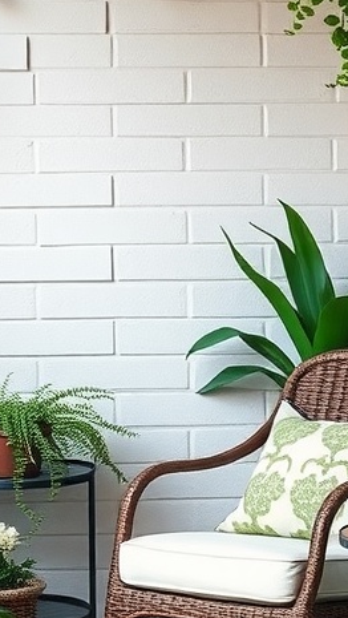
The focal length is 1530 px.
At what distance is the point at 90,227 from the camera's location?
15.1 ft

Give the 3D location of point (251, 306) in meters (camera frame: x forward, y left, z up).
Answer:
(4.63, -0.24, 0.01)

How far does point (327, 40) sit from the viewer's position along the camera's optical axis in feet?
15.2

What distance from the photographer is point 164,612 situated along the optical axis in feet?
12.3

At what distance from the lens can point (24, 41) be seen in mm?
4556

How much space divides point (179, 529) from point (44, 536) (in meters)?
0.41

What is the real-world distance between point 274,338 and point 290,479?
738 mm

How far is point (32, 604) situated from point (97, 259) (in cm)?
107

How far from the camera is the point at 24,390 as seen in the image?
15.1 ft

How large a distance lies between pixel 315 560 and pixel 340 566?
0.69 ft

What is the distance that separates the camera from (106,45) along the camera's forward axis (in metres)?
4.57

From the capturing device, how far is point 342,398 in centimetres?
424

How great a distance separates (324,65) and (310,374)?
0.97m

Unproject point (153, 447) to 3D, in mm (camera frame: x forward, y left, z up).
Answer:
(4616, 62, -417)

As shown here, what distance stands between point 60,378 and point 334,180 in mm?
1021

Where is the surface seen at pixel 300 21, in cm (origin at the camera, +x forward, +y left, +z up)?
(455, -38, 85)

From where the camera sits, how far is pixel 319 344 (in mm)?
4317

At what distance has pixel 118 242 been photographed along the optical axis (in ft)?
15.1
